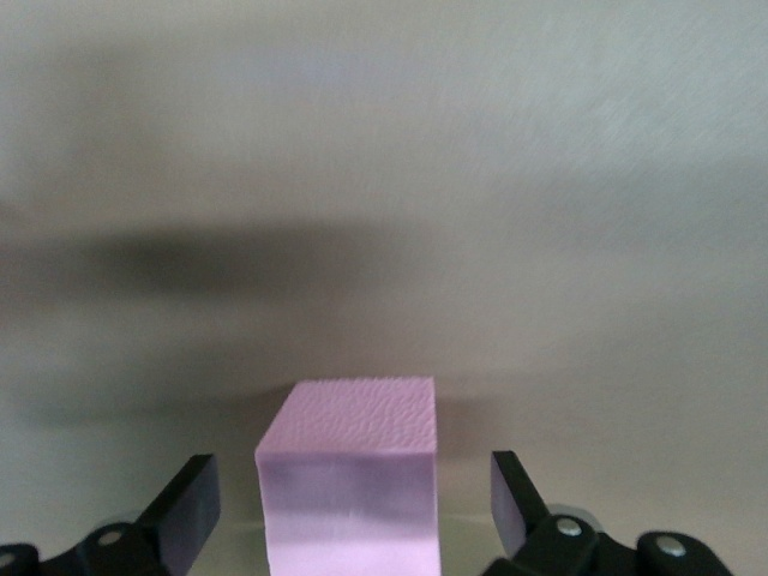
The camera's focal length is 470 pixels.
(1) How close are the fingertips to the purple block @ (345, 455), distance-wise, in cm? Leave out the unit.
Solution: 2.6
